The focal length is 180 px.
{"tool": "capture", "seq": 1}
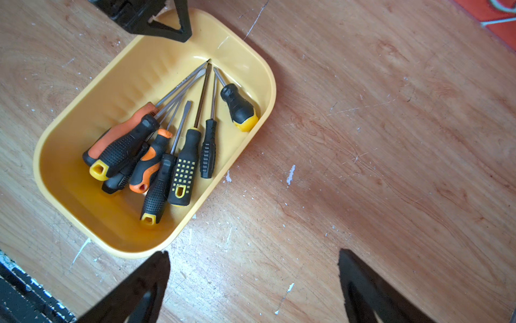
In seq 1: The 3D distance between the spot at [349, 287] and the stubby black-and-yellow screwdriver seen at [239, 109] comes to 8.0 inches.
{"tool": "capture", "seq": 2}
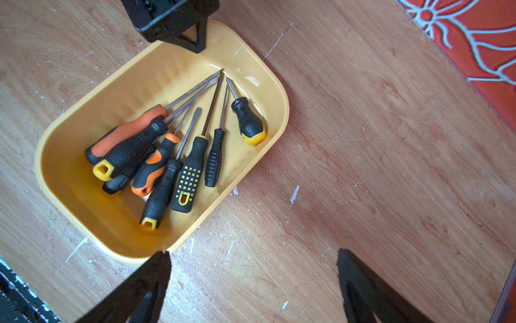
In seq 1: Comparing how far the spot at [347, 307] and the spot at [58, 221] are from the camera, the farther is the spot at [58, 221].
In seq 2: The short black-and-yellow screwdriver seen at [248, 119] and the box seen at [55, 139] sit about 8.2 inches from each other.
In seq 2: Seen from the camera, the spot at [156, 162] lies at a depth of 8.8 inches.
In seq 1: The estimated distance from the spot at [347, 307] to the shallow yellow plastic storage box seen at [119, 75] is 11.2 inches.
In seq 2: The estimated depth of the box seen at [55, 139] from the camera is 7.2 inches.
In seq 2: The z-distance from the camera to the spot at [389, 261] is 11.2 inches.
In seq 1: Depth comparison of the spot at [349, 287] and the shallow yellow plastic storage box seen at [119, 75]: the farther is the shallow yellow plastic storage box seen at [119, 75].
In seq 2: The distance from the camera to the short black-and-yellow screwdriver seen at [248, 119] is 10.0 inches.
